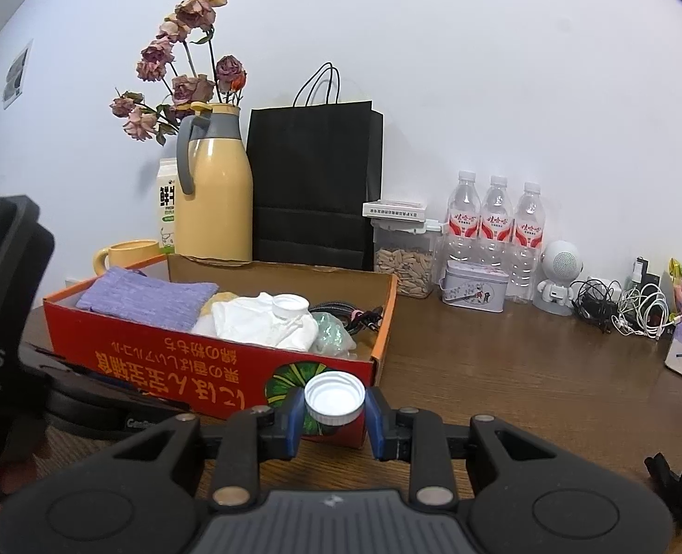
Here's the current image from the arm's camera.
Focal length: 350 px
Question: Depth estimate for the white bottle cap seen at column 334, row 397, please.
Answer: The scene depth at the white bottle cap seen at column 334, row 397 is 5.5 in.

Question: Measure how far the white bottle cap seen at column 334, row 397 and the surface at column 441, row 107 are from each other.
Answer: Taking depth into account, the white bottle cap seen at column 334, row 397 and the surface at column 441, row 107 are 24.8 in apart.

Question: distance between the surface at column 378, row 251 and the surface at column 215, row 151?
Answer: Measured in 3D, the distance from the surface at column 378, row 251 to the surface at column 215, row 151 is 12.4 in.

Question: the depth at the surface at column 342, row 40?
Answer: The surface at column 342, row 40 sits 24.2 in from the camera.

